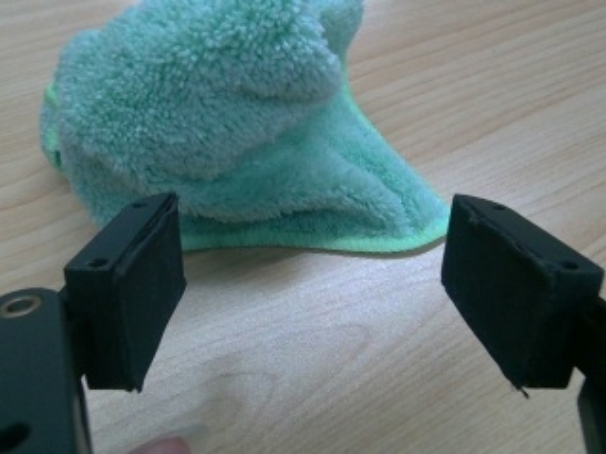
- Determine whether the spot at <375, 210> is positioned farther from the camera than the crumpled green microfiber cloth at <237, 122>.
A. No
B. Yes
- B
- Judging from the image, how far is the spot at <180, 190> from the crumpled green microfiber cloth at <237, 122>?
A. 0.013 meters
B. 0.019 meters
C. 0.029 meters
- C
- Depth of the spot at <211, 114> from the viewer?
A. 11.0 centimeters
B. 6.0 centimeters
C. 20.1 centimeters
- A
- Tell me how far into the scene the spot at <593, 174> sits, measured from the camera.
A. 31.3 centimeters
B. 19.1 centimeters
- B
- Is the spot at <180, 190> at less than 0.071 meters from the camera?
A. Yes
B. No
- B
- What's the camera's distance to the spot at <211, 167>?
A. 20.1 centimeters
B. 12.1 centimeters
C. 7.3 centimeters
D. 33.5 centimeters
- B
